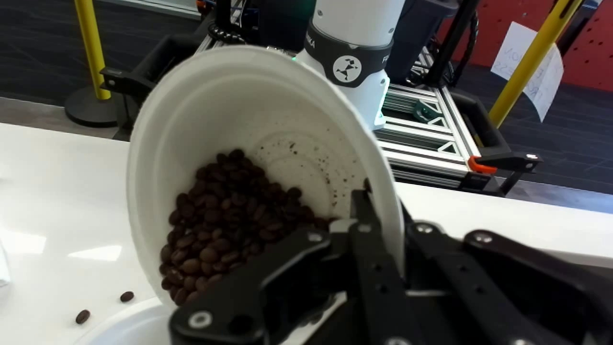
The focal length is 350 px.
The distance from the camera to the spot at pixel [310, 220] is 0.2 m.
Between the spot at pixel [79, 183] and the spot at pixel [355, 302], the nearer to the camera turns out to be the spot at pixel [355, 302].
The camera sees the spot at pixel [12, 20] at a depth of 2.3 m.
The distance from the spot at pixel [79, 183] to the spot at pixel [355, 302] is 0.4 m.
The spot at pixel [594, 163] lies at roughly 2.4 m from the camera.
The distance between the lens and the spot at pixel [164, 29] is 2.6 m.
From where the picture was taken, the spot at pixel [574, 148] is about 2.5 m away.
